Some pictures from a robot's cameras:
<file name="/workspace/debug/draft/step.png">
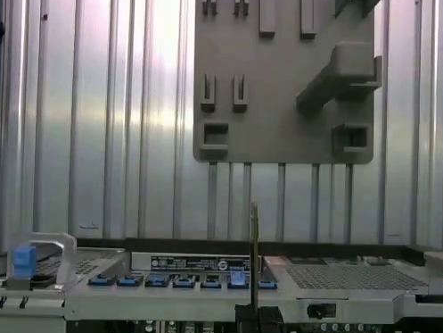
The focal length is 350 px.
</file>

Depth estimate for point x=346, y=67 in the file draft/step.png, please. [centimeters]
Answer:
It's 26.7 cm away.
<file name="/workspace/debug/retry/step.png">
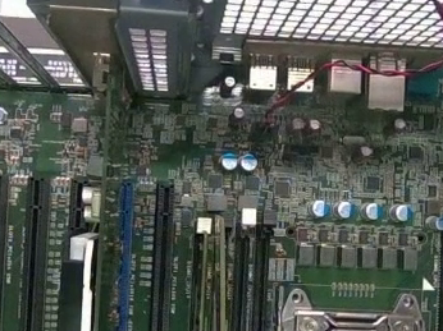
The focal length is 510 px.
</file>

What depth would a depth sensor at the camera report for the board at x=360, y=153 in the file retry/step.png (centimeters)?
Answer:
Depth: 25.1 cm.
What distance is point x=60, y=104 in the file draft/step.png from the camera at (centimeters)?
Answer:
Somewhere near 41.1 cm.
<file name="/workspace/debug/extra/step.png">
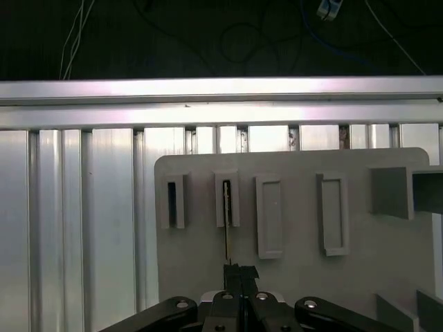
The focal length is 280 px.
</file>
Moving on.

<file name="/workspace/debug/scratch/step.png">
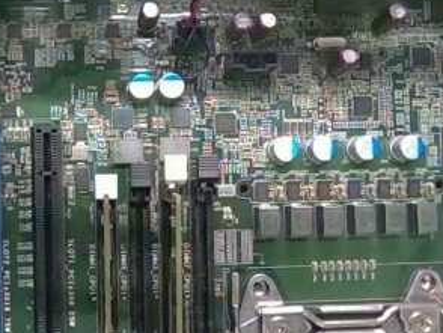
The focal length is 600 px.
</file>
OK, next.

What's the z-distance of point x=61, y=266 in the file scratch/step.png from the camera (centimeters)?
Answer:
Estimated at 18.4 cm.
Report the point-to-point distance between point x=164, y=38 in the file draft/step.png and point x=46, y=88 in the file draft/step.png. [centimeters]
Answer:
Looks like 14.7 cm.
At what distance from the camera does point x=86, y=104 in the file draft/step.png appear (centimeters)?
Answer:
I'd say 41.2 cm.
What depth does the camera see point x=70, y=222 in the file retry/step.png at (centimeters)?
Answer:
Depth: 24.1 cm.
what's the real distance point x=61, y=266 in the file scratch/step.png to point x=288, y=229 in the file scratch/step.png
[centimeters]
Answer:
About 7.4 cm apart.
